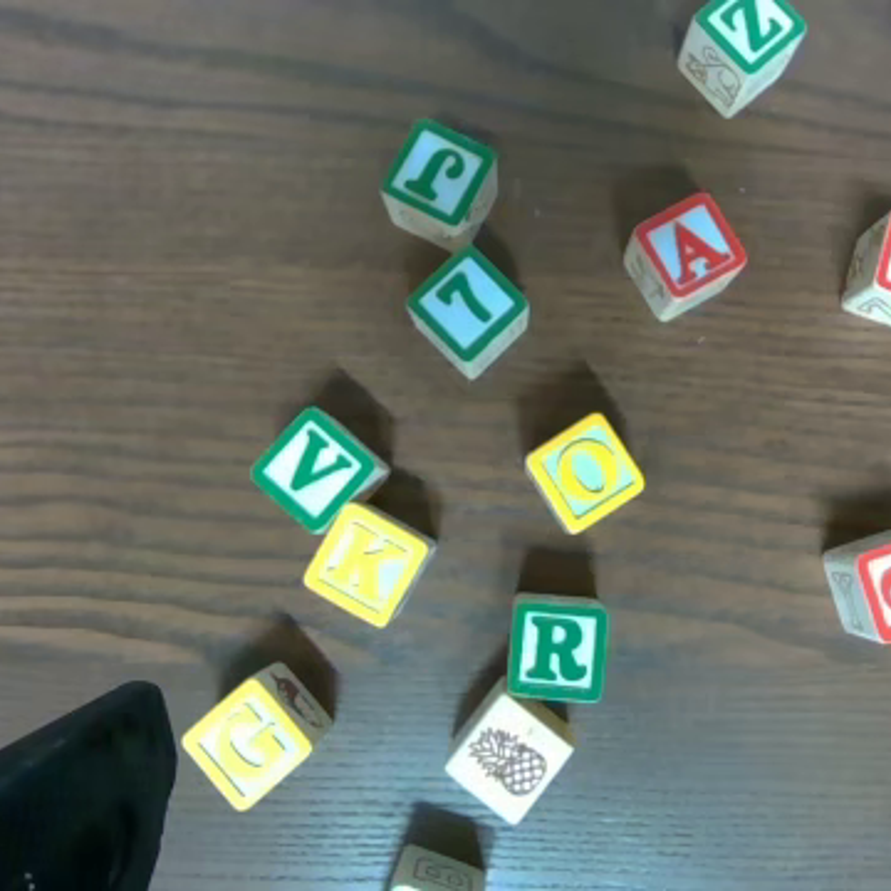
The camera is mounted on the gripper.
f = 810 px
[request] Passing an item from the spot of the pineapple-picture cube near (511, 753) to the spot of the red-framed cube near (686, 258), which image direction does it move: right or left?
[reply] right
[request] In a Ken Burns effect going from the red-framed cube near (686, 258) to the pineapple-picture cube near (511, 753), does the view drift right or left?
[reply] left
